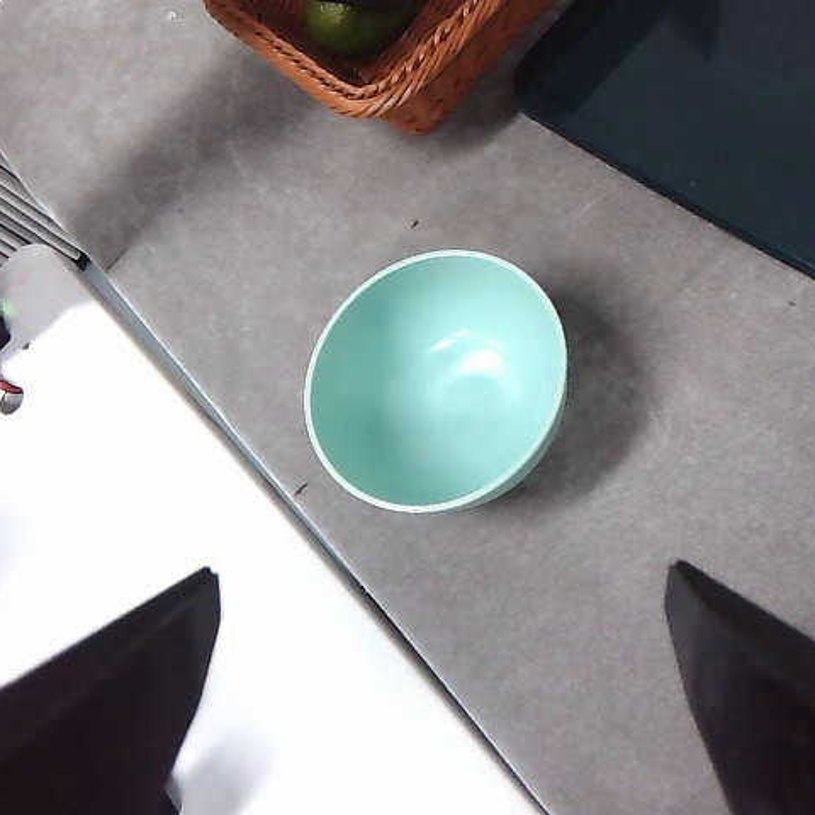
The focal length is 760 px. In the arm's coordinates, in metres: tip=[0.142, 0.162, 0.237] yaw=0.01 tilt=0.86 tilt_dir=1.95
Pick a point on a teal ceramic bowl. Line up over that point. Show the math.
Teal ceramic bowl: at (435, 382)
Going straight down, the gripper lands at: (647, 685)
Error right in the picture: about -0.089 m
Error up in the picture: about 0.142 m
Picture right, in the arm's axes = (cos(yaw), sin(yaw)) = (cos(0.01), sin(0.01)) = (1.000, 0.010)
Picture up, in the arm's axes = (-sin(yaw), cos(yaw)) = (-0.010, 1.000)
Move = error right * picture right + error up * picture up = -0.089 * (1.000, 0.010) + 0.142 * (-0.010, 1.000) = (-0.090, 0.141) m
Goal = tip + move = (0.142, 0.162) + (-0.090, 0.141) = (0.052, 0.303) m
Length of the move = sqrt((-0.090)^2 + 0.141^2) = 0.167 m
Lined up already (within 0.02 m)? 0.167 >= 0.02, so no
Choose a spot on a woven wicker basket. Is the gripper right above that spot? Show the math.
Woven wicker basket: at (416, 80)
Going straight down, the gripper lands at: (647, 685)
Error right in the picture: about -0.073 m
Error up in the picture: about 0.275 m
Picture right, in the arm's axes = (cos(yaw), sin(yaw)) = (cos(0.01), sin(0.01)) = (1.000, 0.010)
Picture up, in the arm's axes = (-sin(yaw), cos(yaw)) = (-0.010, 1.000)
Move = error right * picture right + error up * picture up = -0.073 * (1.000, 0.010) + 0.275 * (-0.010, 1.000) = (-0.076, 0.274) m
Goal = tip + move = (0.142, 0.162) + (-0.076, 0.274) = (0.066, 0.436) m
Length of the move = sqrt((-0.076)^2 + 0.274^2) = 0.284 m
Lined up (within 0.02 m)? 0.284 >= 0.02, so no
